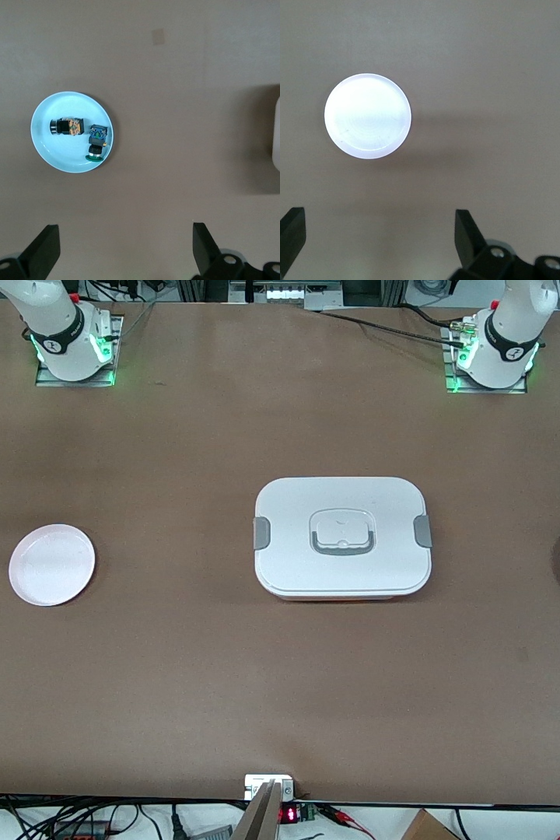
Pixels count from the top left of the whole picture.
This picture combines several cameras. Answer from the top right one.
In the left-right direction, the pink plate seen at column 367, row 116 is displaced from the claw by 2.1 in to the left.
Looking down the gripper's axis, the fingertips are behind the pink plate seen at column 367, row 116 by 15.6 in.
